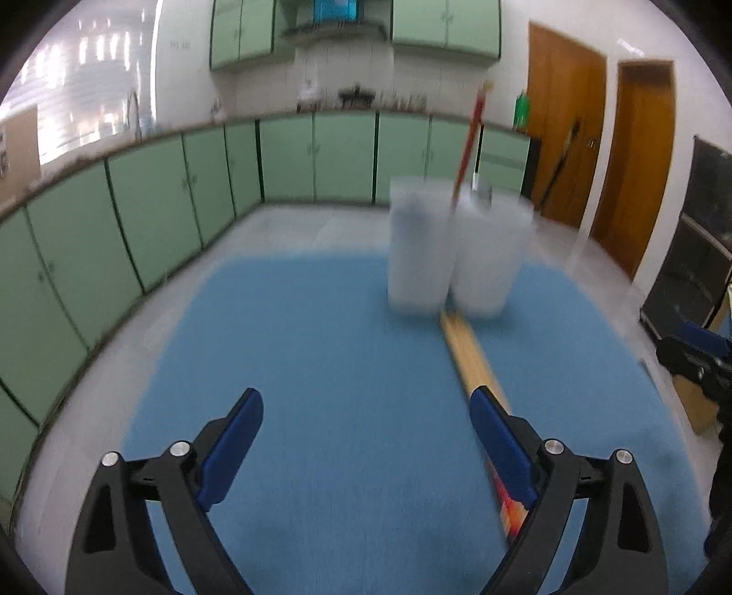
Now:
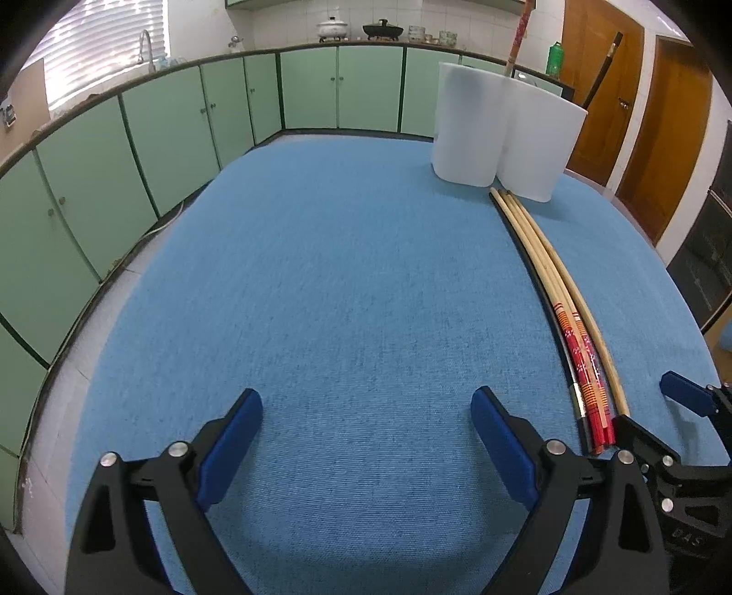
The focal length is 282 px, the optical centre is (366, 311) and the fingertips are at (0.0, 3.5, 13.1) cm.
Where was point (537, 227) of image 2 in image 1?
[483, 355]
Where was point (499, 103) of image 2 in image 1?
[446, 237]
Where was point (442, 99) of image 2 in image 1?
[395, 233]
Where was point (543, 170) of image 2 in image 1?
[494, 286]
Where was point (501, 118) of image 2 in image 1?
[449, 250]
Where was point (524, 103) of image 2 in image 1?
[472, 232]
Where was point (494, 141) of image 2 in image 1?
[443, 270]
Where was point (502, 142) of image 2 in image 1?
[452, 267]
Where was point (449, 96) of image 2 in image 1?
[401, 233]
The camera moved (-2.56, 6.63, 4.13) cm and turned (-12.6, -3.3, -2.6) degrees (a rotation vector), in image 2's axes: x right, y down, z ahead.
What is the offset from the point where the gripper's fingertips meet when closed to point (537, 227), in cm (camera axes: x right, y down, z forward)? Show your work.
Match in image 1: (483, 355)
Lens distortion: too large to triangulate
Estimated depth ≈ 20.5 cm
Right of the camera ≈ 15.0 cm
Down from the camera ≈ -7.3 cm
From the fingertips = (right, down, depth) - fingertips = (15.0, -7.3, 20.5) - (0.0, 3.5, 13.1) = (15.0, -10.8, 7.4) cm
Would closing now pinch that exact spot? no
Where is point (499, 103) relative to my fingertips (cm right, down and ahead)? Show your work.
Match in image 1: (446, 237)
Lens distortion: too large to triangulate
Estimated depth ≈ 17.3 cm
Right of the camera ≈ 11.5 cm
Down from the camera ≈ -18.0 cm
From the fingertips = (right, down, depth) - fingertips = (11.5, -18.0, 17.3) - (0.0, 3.5, 13.1) = (11.5, -21.5, 4.2) cm
Would closing now pinch that exact spot? no
